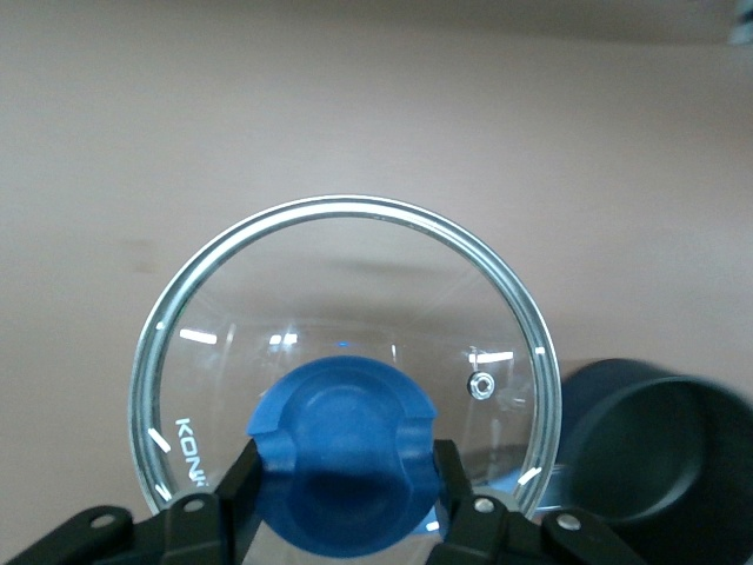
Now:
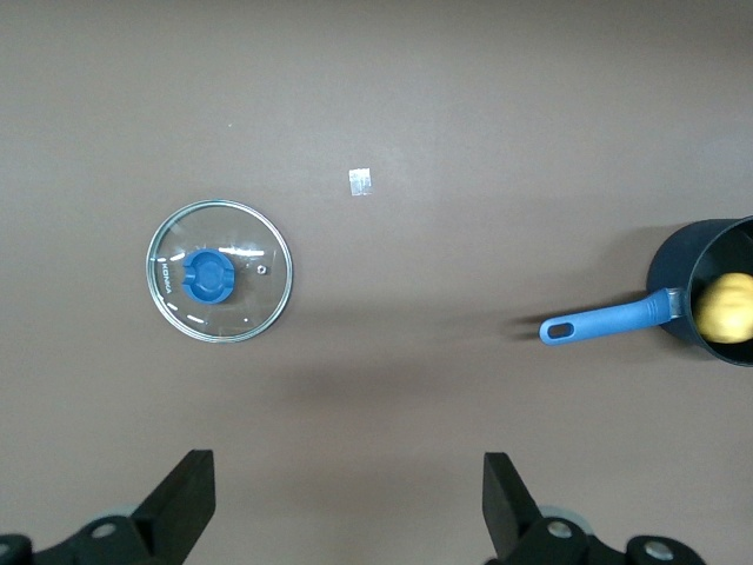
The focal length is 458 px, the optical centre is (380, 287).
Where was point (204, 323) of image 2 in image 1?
out of view
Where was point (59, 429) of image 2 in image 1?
out of view
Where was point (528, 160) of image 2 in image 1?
[365, 252]
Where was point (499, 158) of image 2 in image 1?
[325, 245]
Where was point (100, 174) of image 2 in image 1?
out of view
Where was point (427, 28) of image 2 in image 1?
[242, 64]
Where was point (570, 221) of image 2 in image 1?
[417, 342]
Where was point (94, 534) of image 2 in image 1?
on the gripper
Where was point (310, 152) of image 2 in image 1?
[69, 209]
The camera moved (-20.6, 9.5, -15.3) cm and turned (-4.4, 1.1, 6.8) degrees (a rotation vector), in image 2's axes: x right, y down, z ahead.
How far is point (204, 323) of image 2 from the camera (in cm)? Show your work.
In image 1: out of view, so can't triangulate
Estimated depth ≈ 55.7 cm
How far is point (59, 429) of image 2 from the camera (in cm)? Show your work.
In image 1: out of view, so can't triangulate
Estimated depth ≈ 57.0 cm
